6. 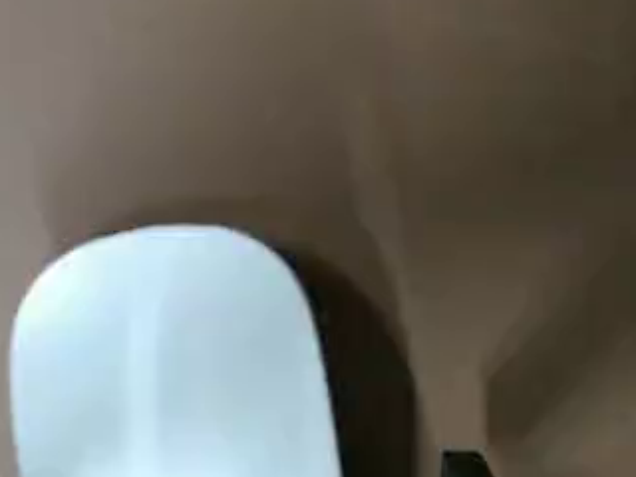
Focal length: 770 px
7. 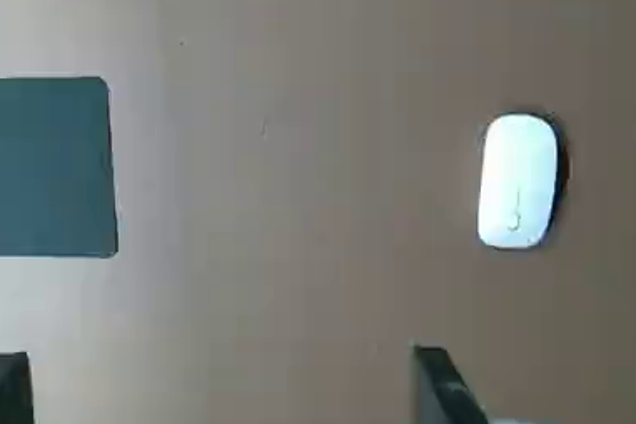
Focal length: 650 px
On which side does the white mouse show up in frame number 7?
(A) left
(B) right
(B) right
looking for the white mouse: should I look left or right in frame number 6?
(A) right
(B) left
(B) left
